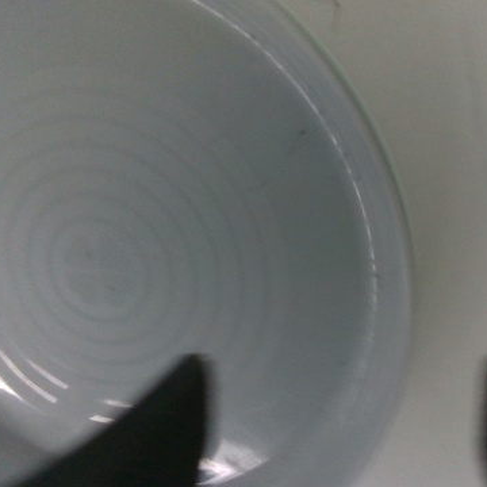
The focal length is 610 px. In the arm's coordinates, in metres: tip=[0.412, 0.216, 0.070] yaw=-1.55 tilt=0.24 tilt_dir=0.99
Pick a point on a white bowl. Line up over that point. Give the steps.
White bowl: pixel (140, 210)
Going straight down, the gripper lands at: (369, 317)
Error right in the picture ≈ -0.066 m
Error up in the picture ≈ 0.029 m
Picture right, in the arm's axes = (cos(yaw), sin(yaw)) = (cos(-1.55), sin(-1.55)) = (0.021, -1.000)
Picture up, in the arm's axes = (-sin(yaw), cos(yaw)) = (1.000, 0.021)
Move = error right · picture right + error up · picture up = -0.066 · (0.021, -1.000) + 0.029 · (1.000, 0.021) = (0.028, 0.067) m
New position = tip + move = (0.412, 0.216) + (0.028, 0.067) = (0.440, 0.283) m
Distance to move = √(0.028² + 0.067²) = 0.073 m
Lined up to begin with (within 0.02 m)? 0.073 ≥ 0.02, so no
